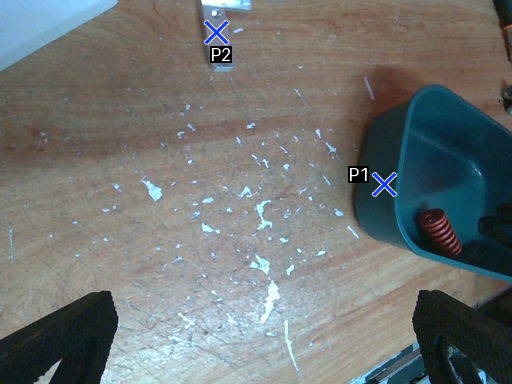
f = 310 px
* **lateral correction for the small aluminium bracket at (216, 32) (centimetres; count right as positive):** -4.0
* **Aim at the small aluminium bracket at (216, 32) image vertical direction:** up
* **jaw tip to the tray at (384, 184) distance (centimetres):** 21.8
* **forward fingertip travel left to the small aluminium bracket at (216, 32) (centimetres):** 21.7
